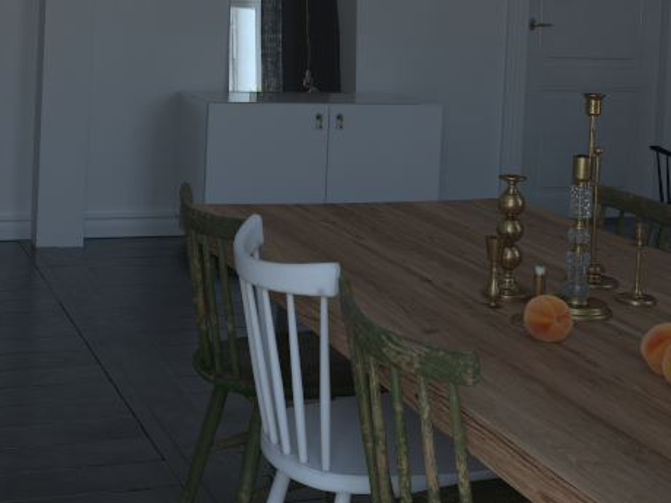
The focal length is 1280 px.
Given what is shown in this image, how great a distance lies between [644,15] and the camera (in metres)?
7.39

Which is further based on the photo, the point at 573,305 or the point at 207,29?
the point at 207,29

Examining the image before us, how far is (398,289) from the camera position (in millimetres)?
2685

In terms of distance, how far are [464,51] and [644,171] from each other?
4.61 feet

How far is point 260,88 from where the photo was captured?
21.4 feet

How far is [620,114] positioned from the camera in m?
7.46

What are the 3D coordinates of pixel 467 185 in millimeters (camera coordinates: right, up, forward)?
(724, 362, 7130)

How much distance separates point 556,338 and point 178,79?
432 cm

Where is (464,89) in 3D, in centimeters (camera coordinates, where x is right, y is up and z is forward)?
(71, 88, 700)

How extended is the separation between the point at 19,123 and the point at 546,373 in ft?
14.6

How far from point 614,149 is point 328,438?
17.7 ft

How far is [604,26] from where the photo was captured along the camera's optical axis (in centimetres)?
731

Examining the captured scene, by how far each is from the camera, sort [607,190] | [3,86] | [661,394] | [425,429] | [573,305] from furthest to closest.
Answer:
1. [3,86]
2. [607,190]
3. [573,305]
4. [661,394]
5. [425,429]

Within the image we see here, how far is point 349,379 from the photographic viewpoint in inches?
118

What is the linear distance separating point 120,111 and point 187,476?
10.2ft

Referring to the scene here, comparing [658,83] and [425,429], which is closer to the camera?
[425,429]

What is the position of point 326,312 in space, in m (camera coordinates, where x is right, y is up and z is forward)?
(-0.02, -0.11, 2.35)

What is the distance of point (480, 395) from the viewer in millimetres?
2043

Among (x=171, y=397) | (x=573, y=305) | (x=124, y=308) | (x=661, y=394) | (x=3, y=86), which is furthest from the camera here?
(x=3, y=86)

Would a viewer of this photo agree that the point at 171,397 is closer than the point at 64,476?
No

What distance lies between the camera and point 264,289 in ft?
7.96

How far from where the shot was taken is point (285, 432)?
2.52m

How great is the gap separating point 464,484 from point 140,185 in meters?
4.66
